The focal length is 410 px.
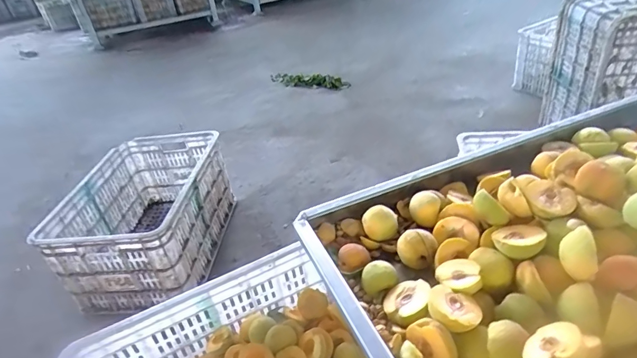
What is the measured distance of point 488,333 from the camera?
450mm

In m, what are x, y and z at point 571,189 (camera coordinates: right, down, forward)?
(0.359, 0.015, 0.581)

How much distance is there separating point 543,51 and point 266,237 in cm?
156.9

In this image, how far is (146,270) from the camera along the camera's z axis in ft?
3.469

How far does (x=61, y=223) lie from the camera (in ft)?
3.731

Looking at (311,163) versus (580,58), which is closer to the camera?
(580,58)

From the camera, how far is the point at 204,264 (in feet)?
4.080

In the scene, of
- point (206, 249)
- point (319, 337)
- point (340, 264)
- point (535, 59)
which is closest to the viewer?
point (340, 264)

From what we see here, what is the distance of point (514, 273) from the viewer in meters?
0.534

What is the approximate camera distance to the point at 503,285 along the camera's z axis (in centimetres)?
52.9

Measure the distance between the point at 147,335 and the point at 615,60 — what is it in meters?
1.434

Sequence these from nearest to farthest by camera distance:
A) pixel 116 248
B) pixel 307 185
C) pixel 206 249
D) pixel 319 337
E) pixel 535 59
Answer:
pixel 319 337
pixel 116 248
pixel 206 249
pixel 307 185
pixel 535 59

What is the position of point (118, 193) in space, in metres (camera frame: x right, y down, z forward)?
(-0.695, 0.051, 1.426)

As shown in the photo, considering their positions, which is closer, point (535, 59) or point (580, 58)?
point (580, 58)

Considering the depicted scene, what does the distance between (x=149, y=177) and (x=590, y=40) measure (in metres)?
1.570

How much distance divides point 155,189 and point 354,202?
1146mm

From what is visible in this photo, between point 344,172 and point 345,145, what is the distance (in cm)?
14.6

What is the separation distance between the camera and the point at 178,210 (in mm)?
1095

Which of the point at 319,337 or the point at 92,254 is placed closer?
the point at 319,337

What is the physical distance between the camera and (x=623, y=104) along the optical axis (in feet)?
2.844

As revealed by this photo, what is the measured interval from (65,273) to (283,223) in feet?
2.209

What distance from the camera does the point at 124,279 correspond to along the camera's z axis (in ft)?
3.613

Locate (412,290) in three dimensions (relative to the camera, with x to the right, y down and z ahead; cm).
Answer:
(12.2, 14.5, 53.4)
